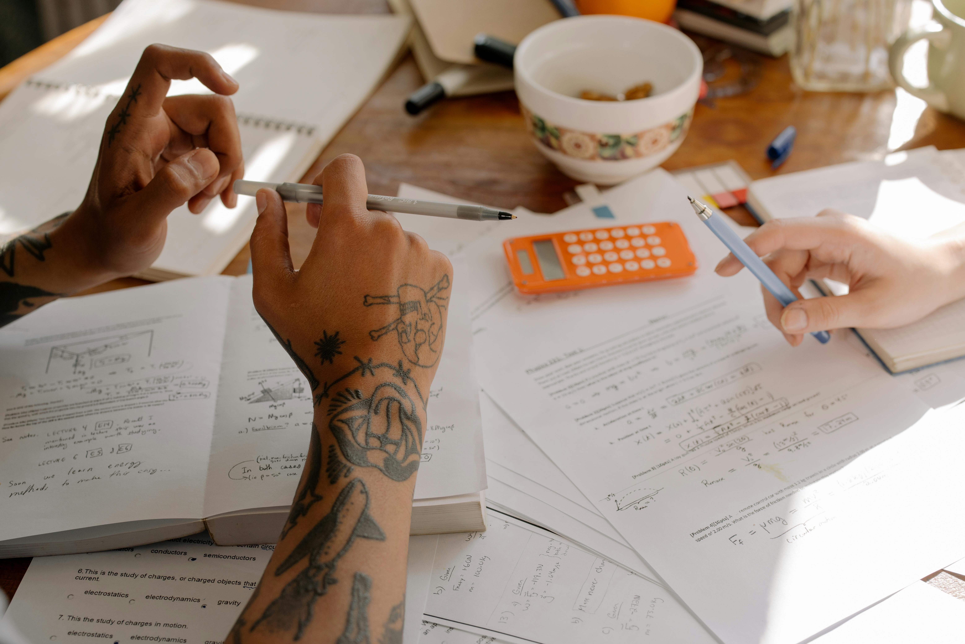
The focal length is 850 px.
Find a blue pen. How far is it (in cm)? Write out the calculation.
Location: (749, 259)
Edge pixels: (689, 197), (826, 340)
Span in the image = sqrt((826 - 689)^2 + (340 - 197)^2) = 198 px
Actual span: about 11.6 cm
Distance from the camera = focal length * actual span / span in the image = 850 * 11.6 / 198 = 49.8 cm
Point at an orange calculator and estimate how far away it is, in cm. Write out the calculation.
Location: (599, 258)
Edge pixels: (510, 264), (690, 250)
Span in the image = sqrt((690 - 510)^2 + (264 - 250)^2) = 181 px
Actual span: about 12.4 cm
Distance from the camera = focal length * actual span / span in the image = 850 * 12.4 / 181 = 58.2 cm
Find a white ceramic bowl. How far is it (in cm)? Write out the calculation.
Location: (612, 73)
Edge pixels: (517, 93), (699, 91)
Span in the image = sqrt((699 - 517)^2 + (93 - 91)^2) = 182 px
Actual span: about 13.4 cm
Distance from the camera = focal length * actual span / span in the image = 850 * 13.4 / 182 = 62.6 cm
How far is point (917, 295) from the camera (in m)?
0.51
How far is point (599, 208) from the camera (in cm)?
62.9
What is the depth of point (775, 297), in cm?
52.0
